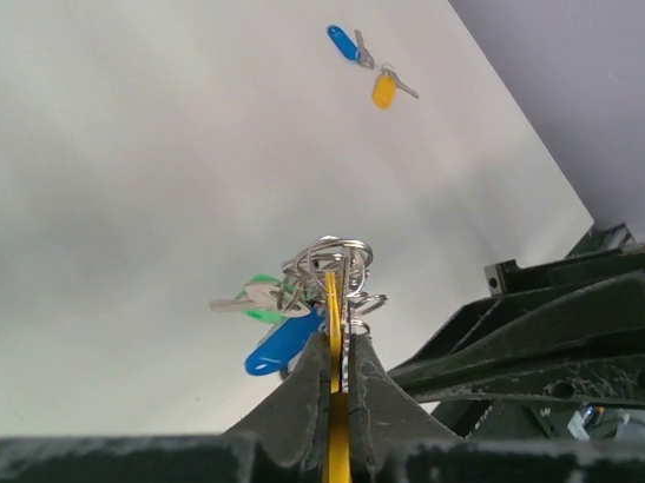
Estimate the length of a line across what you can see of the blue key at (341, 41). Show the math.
Real span ≈ 4.7 cm
Edge pixels: (329, 27), (358, 59)
Span in the image = √((358 − 329)² + (59 − 27)²) = 43 px
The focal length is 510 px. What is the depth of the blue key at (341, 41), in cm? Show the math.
Distance from the camera = focal length × real span ÷ span in the image = 510 × 4.7 ÷ 43 = 55.7 cm
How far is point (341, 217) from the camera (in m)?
0.483
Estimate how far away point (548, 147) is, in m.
0.790
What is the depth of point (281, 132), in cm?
47.9
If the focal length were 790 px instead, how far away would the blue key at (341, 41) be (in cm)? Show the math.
Distance from the camera = focal length × real span ÷ span in the image = 790 × 4.7 ÷ 43 = 86.3 cm
